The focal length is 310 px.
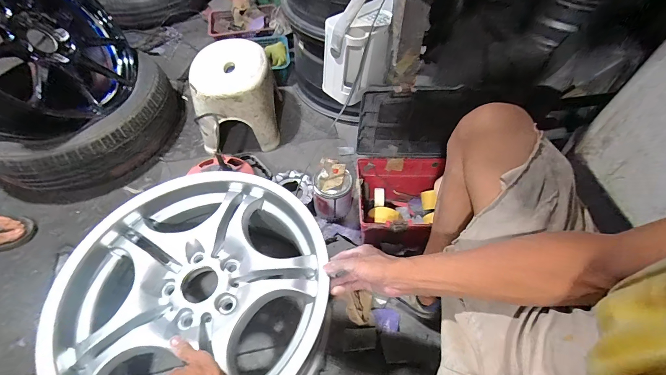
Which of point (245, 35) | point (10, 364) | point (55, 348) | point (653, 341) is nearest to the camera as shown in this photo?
point (653, 341)

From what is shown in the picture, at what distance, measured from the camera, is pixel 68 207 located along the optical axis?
86.5 cm

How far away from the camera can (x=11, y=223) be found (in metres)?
0.812

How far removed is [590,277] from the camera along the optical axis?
1.102ft

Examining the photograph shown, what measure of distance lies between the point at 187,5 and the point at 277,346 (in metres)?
1.437

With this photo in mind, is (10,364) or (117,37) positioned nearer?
(10,364)

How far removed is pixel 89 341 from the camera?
49.7 centimetres

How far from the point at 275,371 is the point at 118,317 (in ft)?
0.936

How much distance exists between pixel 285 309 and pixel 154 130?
2.168ft

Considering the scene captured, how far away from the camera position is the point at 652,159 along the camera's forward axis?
1.497 ft

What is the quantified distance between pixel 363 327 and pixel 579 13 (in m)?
1.138

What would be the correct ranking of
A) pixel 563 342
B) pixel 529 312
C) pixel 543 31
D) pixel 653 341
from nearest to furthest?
pixel 653 341, pixel 563 342, pixel 529 312, pixel 543 31

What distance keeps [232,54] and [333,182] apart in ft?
1.668

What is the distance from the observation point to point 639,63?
87.0 centimetres

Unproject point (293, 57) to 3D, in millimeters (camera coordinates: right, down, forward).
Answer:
(-154, -509, 1203)

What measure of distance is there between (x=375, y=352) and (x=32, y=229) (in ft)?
3.074

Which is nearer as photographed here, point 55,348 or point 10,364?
point 55,348

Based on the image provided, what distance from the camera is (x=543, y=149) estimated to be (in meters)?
0.414

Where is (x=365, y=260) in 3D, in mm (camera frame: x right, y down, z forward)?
(50, 112, 470)

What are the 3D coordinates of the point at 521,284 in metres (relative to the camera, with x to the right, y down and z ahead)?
(0.229, 0.117, 0.373)

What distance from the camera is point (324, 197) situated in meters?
0.755

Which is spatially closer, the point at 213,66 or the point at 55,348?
the point at 55,348

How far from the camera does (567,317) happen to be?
35.4cm
